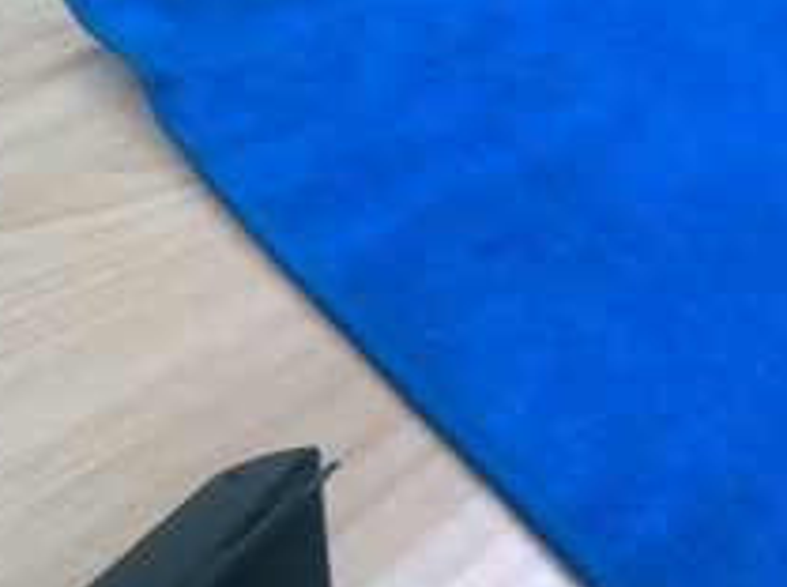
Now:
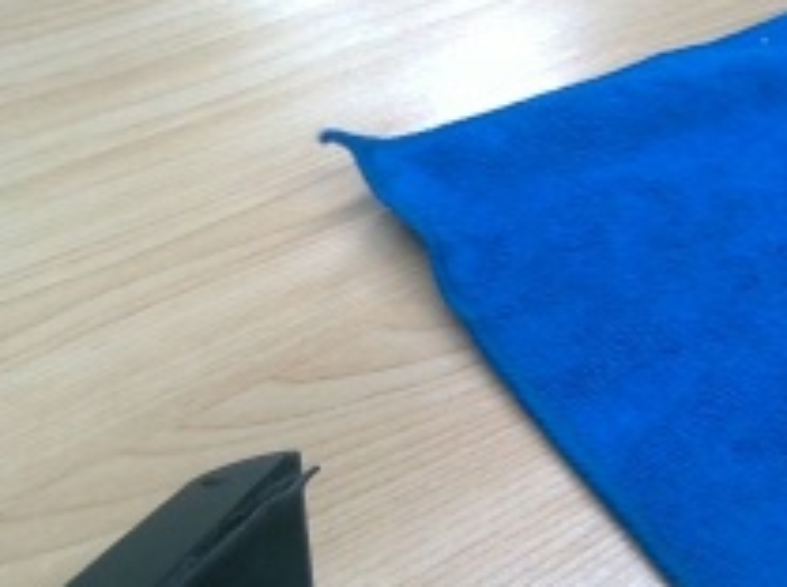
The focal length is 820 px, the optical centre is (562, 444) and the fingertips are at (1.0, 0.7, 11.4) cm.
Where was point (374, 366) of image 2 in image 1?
[91, 207]
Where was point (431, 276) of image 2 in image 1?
[148, 108]
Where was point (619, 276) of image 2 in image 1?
[363, 98]
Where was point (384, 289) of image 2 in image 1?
[109, 133]
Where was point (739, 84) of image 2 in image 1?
out of view
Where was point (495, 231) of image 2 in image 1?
[231, 66]
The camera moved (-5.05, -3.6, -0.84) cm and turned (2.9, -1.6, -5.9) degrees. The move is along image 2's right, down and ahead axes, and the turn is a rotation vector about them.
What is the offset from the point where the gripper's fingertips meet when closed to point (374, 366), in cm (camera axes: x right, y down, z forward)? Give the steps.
Same point in image 1: (91, 207)
Lens distortion: small
With the camera's turn undone = (91, 207) rotated by (-2.9, 1.6, 5.9) degrees = (151, 210)
Parallax in x = 151 - 374 = -223 px
Pixels from centre = 151 - 562 = -411 px
Depth = (focal length · move right - pixels from centre · move ahead) / parallax = (820 · (-5.05) - (-411) · (-0.84)) / (-223) = (-4141 - 345.24) / (-223) = -4486.24 / (-223) = 20.1 cm
Right of the camera = (x - centre x) · depth / focal length = (374 - 562) · 20.1 / 820 = -4.6 cm
Down from the camera = (y - centre y) · depth / focal length = (366 - 444) · 20.1 / 820 = -1.9 cm
Offset = (right, down, depth) - fingertips = (-4.6, -1.9, 20.1) - (1.0, 0.7, 11.4) = (-5.6, -2.6, 8.7) cm
Between the fingers? no
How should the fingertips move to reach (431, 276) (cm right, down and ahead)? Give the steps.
Same point in image 1: (148, 108)
Lens distortion: small
With the camera's turn undone = (148, 108) rotated by (-2.9, 1.6, 5.9) degrees = (217, 121)
Parallax in x = 217 - 431 = -214 px
Pixels from centre = 217 - 562 = -345 px
Depth = (focal length · move right - pixels from centre · move ahead) / parallax = (820 · (-5.05) - (-345) · (-0.84)) / (-214) = (-4141 - 289.8) / (-214) = -4430.8 / (-214) = 20.7 cm
Right of the camera = (x - centre x) · depth / focal length = (431 - 562) · 20.7 / 820 = -3.3 cm
Down from the camera = (y - centre y) · depth / focal length = (276 - 444) · 20.7 / 820 = -4.2 cm
Offset = (right, down, depth) - fingertips = (-3.3, -4.2, 20.7) - (1.0, 0.7, 11.4) = (-4.3, -4.9, 9.3) cm
Between the fingers? no
